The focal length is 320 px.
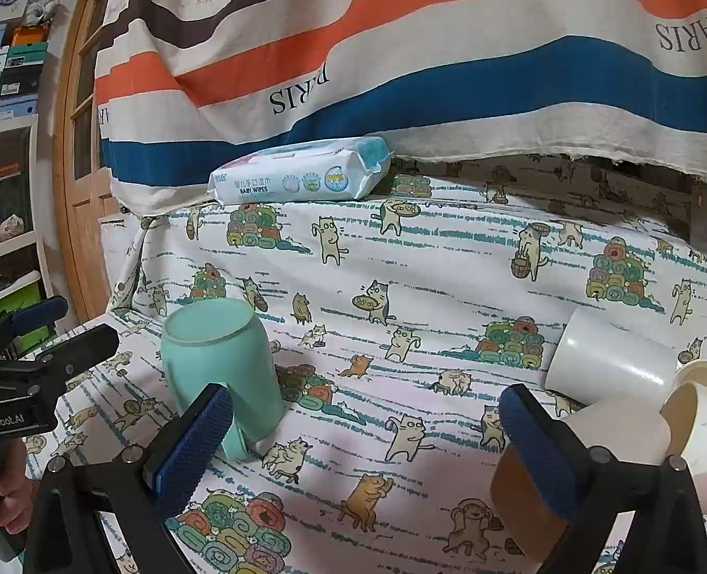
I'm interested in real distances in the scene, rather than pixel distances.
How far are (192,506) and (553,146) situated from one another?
0.389 metres

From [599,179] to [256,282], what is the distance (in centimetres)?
48.2

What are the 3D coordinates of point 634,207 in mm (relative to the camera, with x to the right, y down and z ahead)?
(374, -110, 294)

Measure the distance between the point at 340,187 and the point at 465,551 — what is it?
0.318m

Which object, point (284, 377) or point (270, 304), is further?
point (270, 304)

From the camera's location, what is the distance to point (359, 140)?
1.122 ft

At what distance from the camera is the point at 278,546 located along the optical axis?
0.133 meters

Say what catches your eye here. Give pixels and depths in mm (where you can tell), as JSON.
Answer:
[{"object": "white cup", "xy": [612, 358], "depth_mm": 185}, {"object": "cream cup", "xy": [601, 441]}]

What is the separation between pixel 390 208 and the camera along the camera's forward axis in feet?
0.980

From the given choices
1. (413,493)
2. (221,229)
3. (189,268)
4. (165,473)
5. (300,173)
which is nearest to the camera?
(165,473)

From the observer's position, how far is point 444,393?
26.5 cm

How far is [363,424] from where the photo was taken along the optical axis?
0.758 ft

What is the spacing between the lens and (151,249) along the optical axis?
41.2cm

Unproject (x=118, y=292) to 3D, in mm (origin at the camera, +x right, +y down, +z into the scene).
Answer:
(-389, 8, 424)

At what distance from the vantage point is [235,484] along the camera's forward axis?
0.560 ft

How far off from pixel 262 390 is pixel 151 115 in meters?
0.407

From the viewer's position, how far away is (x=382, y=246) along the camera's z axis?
1.003 ft

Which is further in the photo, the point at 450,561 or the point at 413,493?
the point at 413,493
